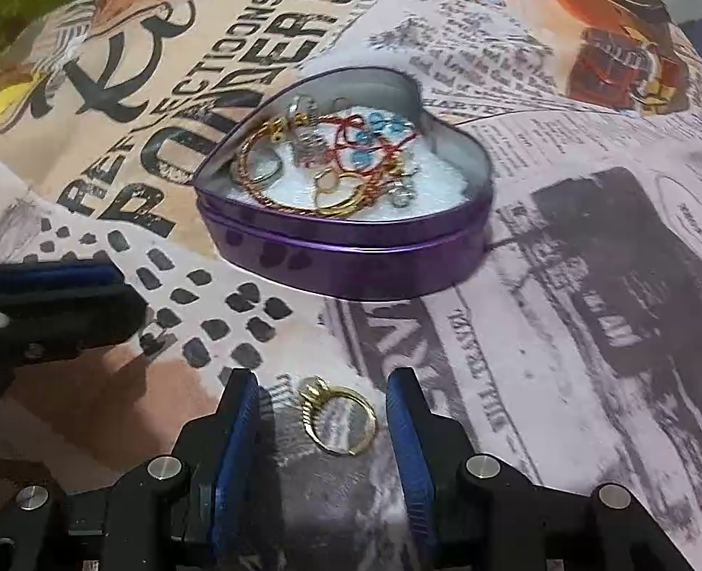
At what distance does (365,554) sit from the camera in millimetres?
97

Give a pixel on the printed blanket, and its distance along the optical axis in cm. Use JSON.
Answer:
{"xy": [656, 230], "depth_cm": 14.9}

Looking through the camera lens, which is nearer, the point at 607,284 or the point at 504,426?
the point at 504,426

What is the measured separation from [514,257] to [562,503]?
0.096 m

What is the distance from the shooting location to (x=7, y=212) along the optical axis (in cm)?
16.2

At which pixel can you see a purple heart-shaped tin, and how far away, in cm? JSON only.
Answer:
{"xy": [353, 259], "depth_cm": 13.3}

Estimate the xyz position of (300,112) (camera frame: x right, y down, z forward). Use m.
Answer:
(-0.021, -0.074, 0.180)

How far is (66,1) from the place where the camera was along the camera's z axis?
3.790ft

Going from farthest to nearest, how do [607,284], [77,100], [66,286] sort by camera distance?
[77,100], [607,284], [66,286]

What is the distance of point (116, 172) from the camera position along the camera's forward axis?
0.185 meters

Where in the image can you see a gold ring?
(340, 418)

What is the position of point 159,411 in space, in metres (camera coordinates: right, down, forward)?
(-0.058, 0.039, 0.125)

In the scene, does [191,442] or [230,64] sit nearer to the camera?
[191,442]

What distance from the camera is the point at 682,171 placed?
170 mm

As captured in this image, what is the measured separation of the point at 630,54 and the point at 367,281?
0.312 meters

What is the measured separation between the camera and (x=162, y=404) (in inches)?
5.00

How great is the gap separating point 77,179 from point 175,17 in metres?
0.164

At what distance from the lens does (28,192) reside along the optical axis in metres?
0.175

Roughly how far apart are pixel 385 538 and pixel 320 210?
3.96 inches

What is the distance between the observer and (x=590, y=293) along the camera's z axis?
0.448ft
